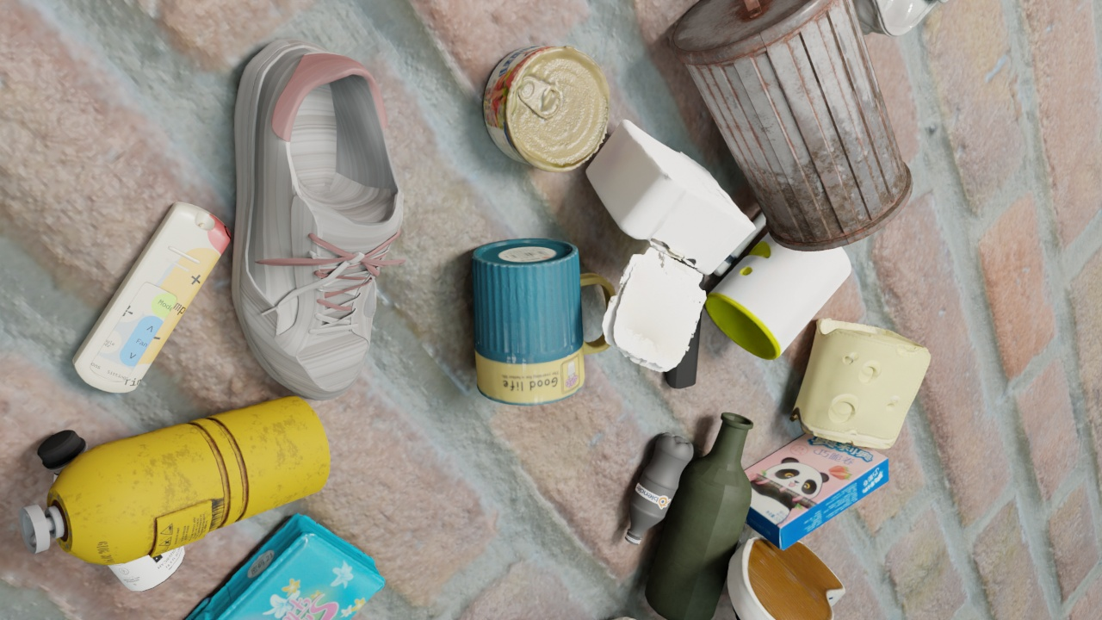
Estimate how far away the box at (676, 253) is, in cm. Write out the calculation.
Opposite edges: (700, 164), (604, 339)
Physical span parallel to the image plane ≈ 14.9 cm
Span in pixels = √((700 - 604)² + (339 - 164)²) = 200 px
Focal length ≈ 790 px
Distance = focal length × physical span / span in pixels = 790 × 14.9 / 200 = 58.9 cm
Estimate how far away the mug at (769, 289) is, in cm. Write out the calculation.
Opposite edges: (841, 248), (749, 352)
Physical span parallel to the image plane ≈ 12.6 cm
Span in pixels = √((841 - 749)² + (352 - 248)²) = 139 px
Distance = focal length × physical span / span in pixels = 790 × 12.6 / 139 = 71.6 cm
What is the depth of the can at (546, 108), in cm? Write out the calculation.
Opposite edges: (482, 107), (609, 107)
Physical span parallel to the image plane ≈ 9.1 cm
Span in pixels = 609 - 482 = 127 px
Distance = focal length × physical span / span in pixels = 790 × 9.1 / 127 = 56.6 cm
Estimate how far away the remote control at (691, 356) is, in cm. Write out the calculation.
Opposite edges: (700, 316), (663, 378)
Physical span parallel to the image plane ≈ 6.5 cm
Span in pixels = √((700 - 663)² + (378 - 316)²) = 72 px
Distance = focal length × physical span / span in pixels = 790 × 6.5 / 72 = 71.3 cm
